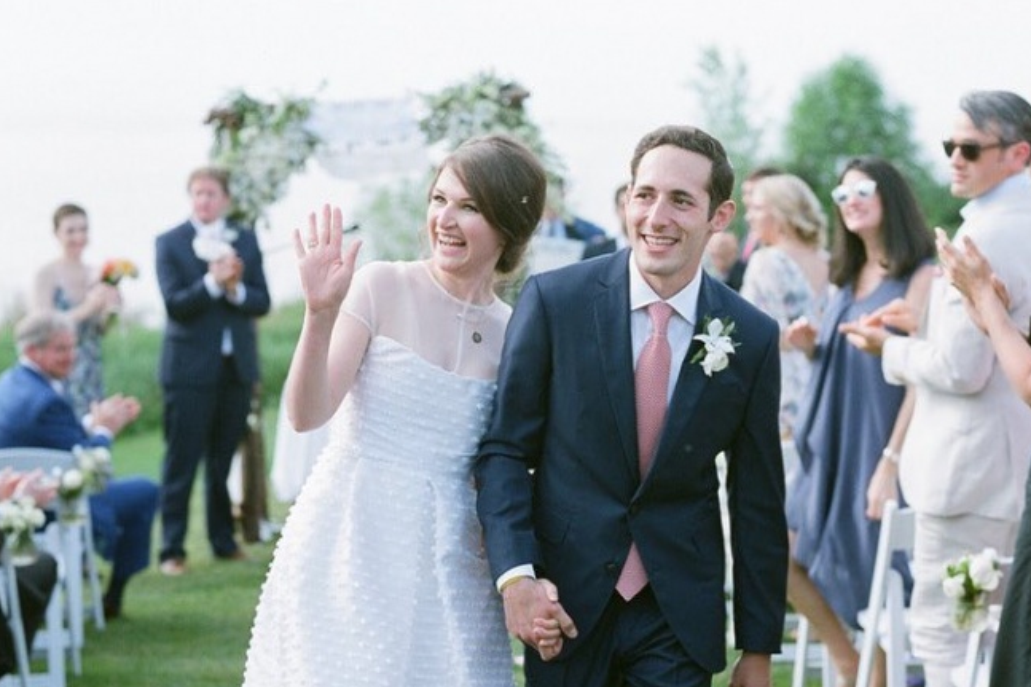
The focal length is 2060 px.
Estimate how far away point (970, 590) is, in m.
5.969
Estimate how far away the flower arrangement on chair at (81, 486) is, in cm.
967.2
